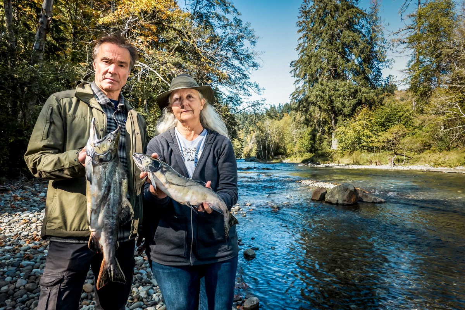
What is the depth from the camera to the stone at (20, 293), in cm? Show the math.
Edges: (13, 297), (25, 289)
Physical size across the view ≈ 20.5 cm
Apparent size = √((25 - 13)² + (297 - 289)²) = 14 px
Focal length ≈ 250 px
Depth = focal length × physical size / apparent size = 250 × 20.5 / 14 = 366.1 cm
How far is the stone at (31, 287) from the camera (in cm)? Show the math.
Edges: (25, 288), (37, 286)
Physical size across the view ≈ 19.6 cm
Apparent size = √((37 - 25)² + (288 - 286)²) = 12 px
Depth = focal length × physical size / apparent size = 250 × 19.6 / 12 = 408.3 cm
